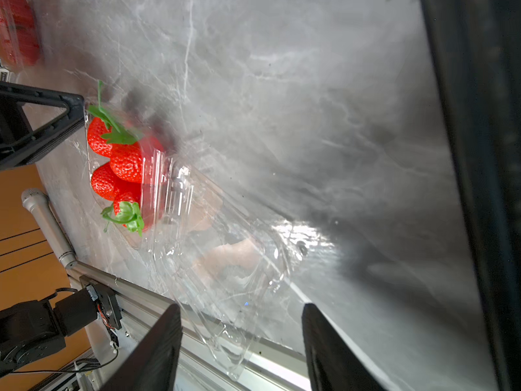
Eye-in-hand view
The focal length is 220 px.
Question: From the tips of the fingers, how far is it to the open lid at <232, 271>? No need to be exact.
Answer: The open lid at <232, 271> sits 7 cm from the gripper's fingertips.

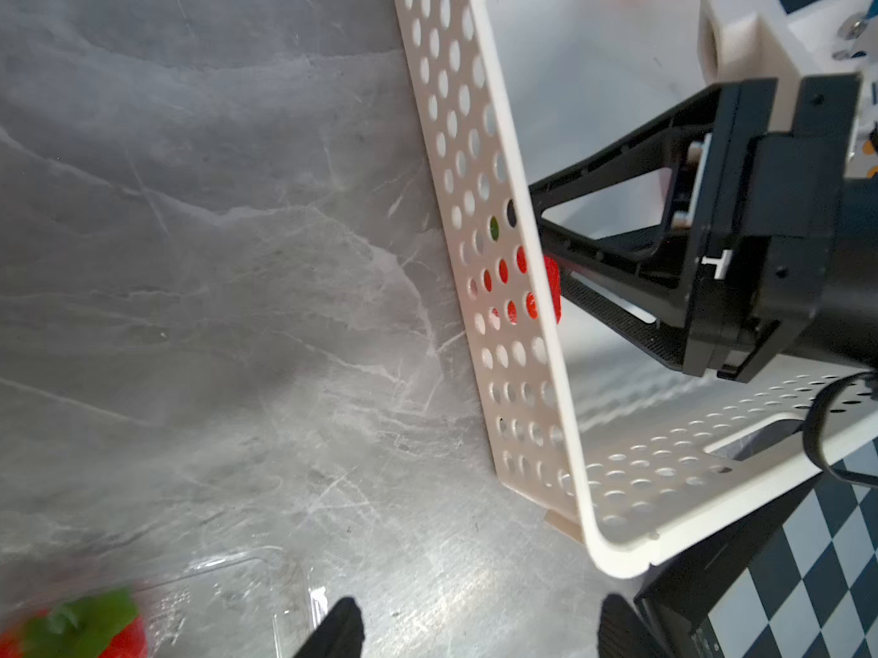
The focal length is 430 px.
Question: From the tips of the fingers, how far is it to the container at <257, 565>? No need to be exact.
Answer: The container at <257, 565> sits 12 cm from the gripper's fingertips.

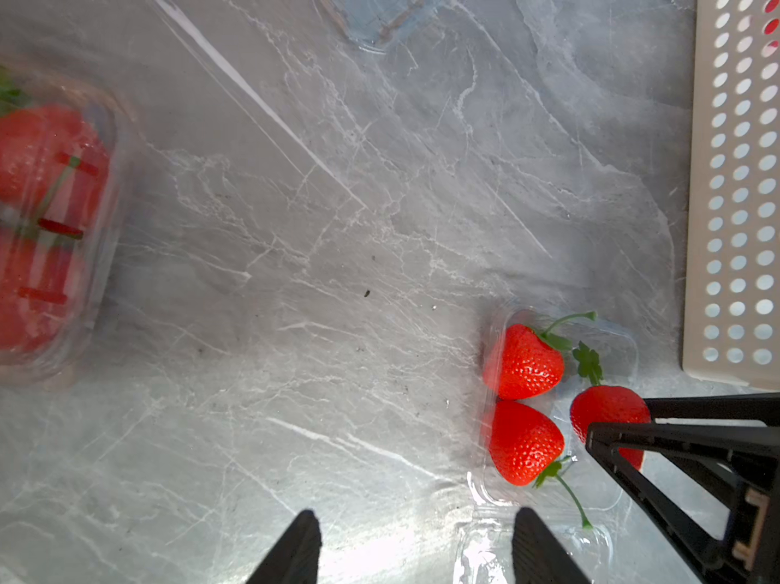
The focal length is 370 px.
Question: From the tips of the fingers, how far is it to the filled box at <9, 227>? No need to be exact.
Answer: The filled box at <9, 227> sits 16 cm from the gripper's fingertips.

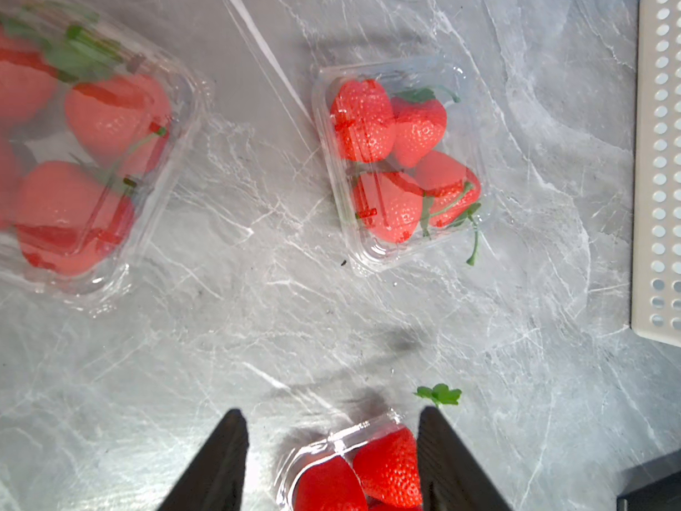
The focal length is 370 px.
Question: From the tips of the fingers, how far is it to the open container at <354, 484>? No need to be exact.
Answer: The open container at <354, 484> sits 14 cm from the gripper's fingertips.

